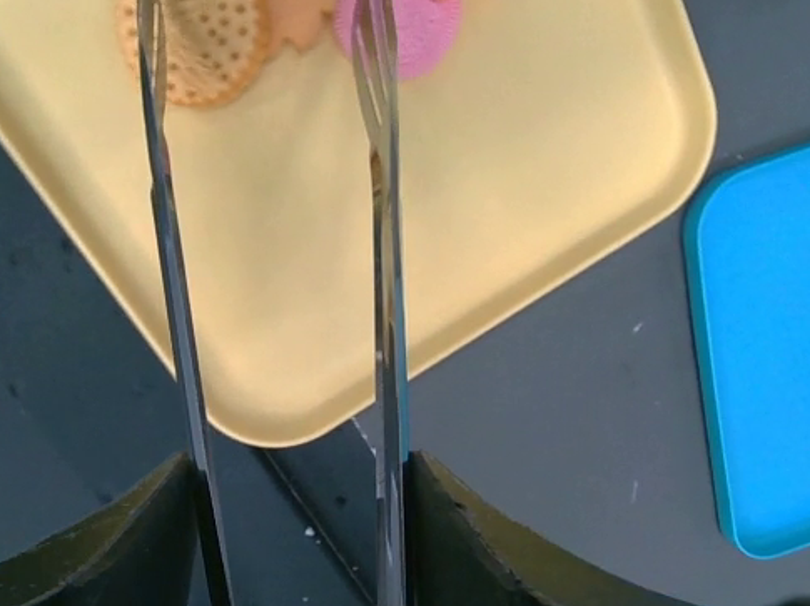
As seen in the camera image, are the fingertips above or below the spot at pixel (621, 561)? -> Above.
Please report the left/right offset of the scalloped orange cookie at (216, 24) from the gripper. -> Left by 1.1 inches.
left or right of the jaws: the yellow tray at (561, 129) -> Right.
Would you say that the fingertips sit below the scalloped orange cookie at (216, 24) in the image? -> Yes.
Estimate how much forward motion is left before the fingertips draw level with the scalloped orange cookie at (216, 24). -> 5.1 inches.
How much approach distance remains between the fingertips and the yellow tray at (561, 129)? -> 5.8 inches.
